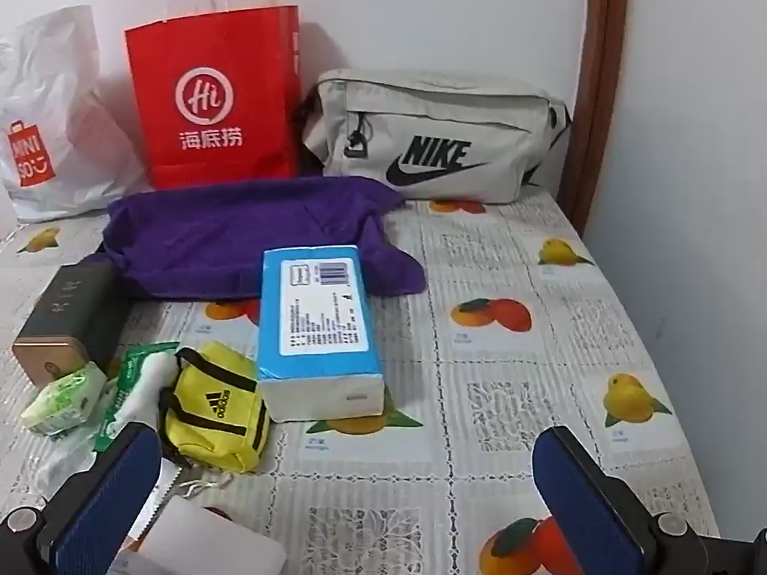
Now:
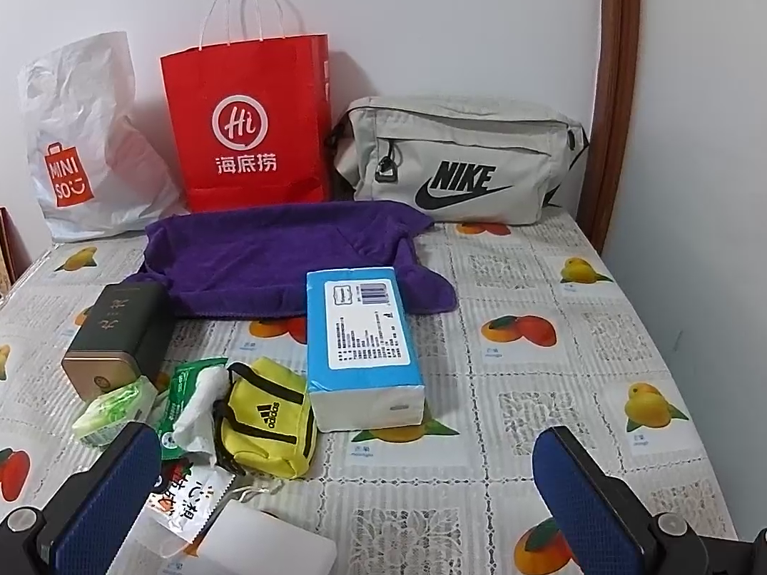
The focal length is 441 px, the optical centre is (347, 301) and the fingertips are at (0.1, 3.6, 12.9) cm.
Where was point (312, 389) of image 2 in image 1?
[261, 377]
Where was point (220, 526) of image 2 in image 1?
[165, 523]
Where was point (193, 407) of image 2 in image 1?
[137, 396]
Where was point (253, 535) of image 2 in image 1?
[200, 534]
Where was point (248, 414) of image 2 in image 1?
[196, 403]
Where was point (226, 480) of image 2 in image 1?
[172, 473]
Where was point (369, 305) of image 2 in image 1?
[327, 286]
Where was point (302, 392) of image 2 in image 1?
[254, 379]
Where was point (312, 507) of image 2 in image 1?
[262, 503]
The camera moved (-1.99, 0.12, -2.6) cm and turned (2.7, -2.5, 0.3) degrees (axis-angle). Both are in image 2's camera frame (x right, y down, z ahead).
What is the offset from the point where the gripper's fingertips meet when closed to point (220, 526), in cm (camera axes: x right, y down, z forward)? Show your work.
In image 1: (165, 523)
Lens distortion: too large to triangulate
Depth by eye: about 25.6 cm
Right of the camera: about -8.4 cm
Down from the camera: about 14.9 cm
From the fingertips = (right, down, depth) - fingertips = (-8.4, 14.9, 25.6) - (0.1, 3.6, 12.9) = (-8.5, 11.3, 12.7) cm
Would the fingertips close on that exact spot? no
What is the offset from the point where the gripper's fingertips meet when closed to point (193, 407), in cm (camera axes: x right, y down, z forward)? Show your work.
In image 1: (137, 396)
Lens distortion: too large to triangulate
Depth by eye: about 29.7 cm
Right of the camera: about -11.1 cm
Down from the camera: about 7.7 cm
From the fingertips = (right, down, depth) - fingertips = (-11.1, 7.7, 29.7) - (0.1, 3.6, 12.9) = (-11.2, 4.1, 16.8) cm
Would the fingertips close on that exact spot? no
